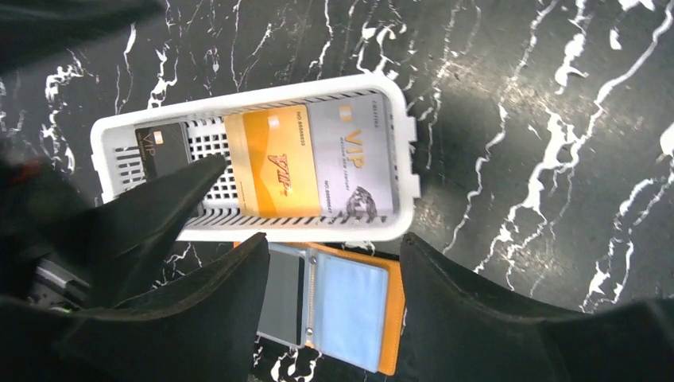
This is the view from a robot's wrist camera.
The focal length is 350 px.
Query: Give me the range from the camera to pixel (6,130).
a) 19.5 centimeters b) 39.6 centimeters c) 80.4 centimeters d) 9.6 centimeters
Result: b
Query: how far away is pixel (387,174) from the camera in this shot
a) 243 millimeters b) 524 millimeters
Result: a
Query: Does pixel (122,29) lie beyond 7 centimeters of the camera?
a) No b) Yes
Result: b
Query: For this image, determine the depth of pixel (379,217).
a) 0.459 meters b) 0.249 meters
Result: b
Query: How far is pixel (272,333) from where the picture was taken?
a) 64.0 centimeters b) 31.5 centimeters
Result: b
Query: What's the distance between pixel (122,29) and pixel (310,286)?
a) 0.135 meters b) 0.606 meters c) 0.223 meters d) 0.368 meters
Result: c
